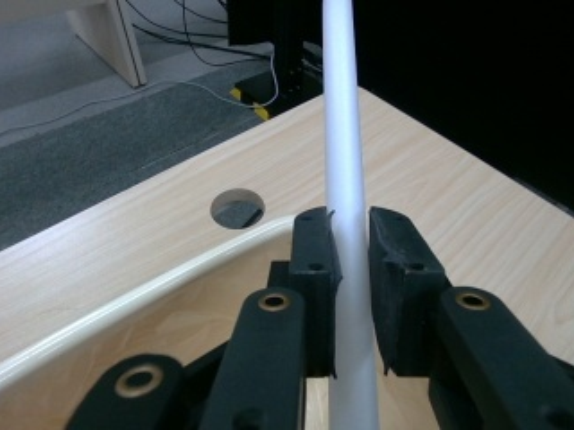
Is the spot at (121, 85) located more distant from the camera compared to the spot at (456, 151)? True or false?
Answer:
true
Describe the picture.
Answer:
A black two-jaw gripper is positioned around a long white rod above a light wood-grain table with a round hole, with grey carpet and cables on the floor beyond.
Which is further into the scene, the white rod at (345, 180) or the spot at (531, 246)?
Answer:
My answer is the spot at (531, 246).
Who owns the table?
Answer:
The photo doesn't show who owns the table, so I can't tell.
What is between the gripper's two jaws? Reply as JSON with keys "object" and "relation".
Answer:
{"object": "white rod", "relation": "between the gripper's jaws"}
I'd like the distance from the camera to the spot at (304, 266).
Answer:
Roughly 0.079m.
